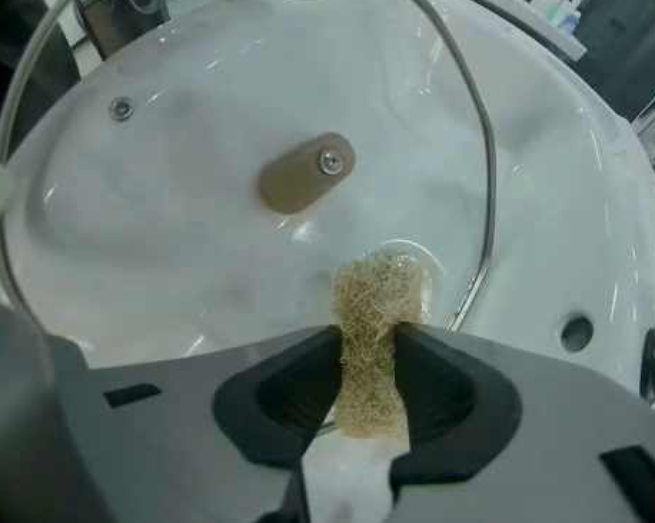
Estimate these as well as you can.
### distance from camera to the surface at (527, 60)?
about 4.1 in

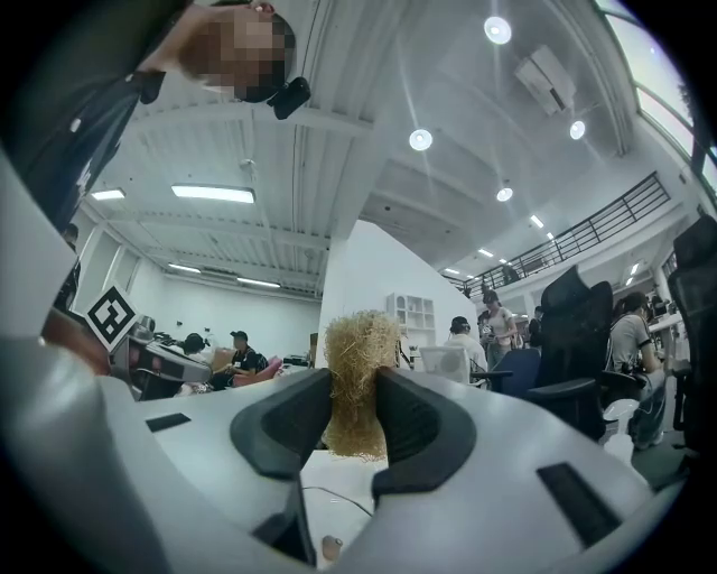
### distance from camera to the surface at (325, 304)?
about 85.3 in

